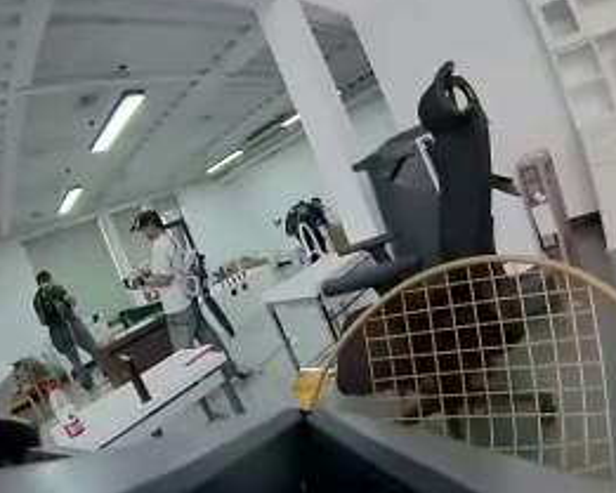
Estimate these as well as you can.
What's the distance to the spot at (291, 8) from the camera position? (in feet) No need to be exact.
7 feet
What's the length of the vector from the spot at (95, 145) to the spot at (173, 62)? (in feet) No need to be exact.
4 feet
camera to the spot at (173, 62) distance pls
(in feet) No need to be exact.
10 feet
Could you estimate how far the spot at (600, 225) is from the camera? (in feet) No need to be exact.
7 feet
Measure the straight-line distance from the spot at (605, 201) to the spot at (244, 10). (in feet) No need to be exact.
10 feet
